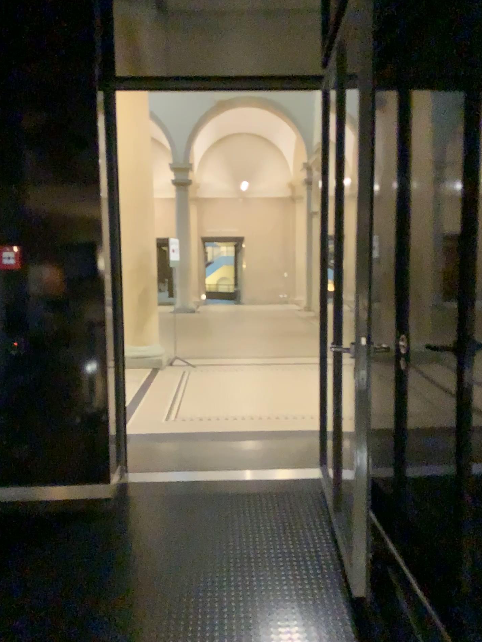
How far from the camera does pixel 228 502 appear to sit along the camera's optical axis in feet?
10.6

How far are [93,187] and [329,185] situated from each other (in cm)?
136

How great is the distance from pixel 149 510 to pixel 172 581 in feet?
2.27

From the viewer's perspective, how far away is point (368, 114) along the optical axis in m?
2.08

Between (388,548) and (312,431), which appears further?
(312,431)

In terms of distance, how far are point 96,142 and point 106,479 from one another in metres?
2.01

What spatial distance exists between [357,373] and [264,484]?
1.58 meters

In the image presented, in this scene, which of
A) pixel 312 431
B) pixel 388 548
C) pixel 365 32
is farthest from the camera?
pixel 312 431

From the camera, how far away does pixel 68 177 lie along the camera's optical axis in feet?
10.2

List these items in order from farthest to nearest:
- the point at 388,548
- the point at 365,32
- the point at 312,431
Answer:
the point at 312,431 → the point at 388,548 → the point at 365,32

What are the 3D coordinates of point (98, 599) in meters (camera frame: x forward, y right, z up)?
(2.37, -0.62, -1.22)

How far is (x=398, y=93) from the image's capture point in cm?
212

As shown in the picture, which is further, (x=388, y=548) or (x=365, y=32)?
(x=388, y=548)

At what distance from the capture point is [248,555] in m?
2.69

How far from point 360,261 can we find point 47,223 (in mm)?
1913

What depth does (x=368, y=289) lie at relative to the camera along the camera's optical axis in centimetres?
214

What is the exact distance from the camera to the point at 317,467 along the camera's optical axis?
3.55 m

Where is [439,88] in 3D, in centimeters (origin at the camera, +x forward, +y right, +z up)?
(197, 73, 85)

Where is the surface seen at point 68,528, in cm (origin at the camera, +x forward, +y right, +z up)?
(291, -93, -111)

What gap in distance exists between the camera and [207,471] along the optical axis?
3.68 metres

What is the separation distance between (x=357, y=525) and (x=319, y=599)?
1.40 feet

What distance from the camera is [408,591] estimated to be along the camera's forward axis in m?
2.23
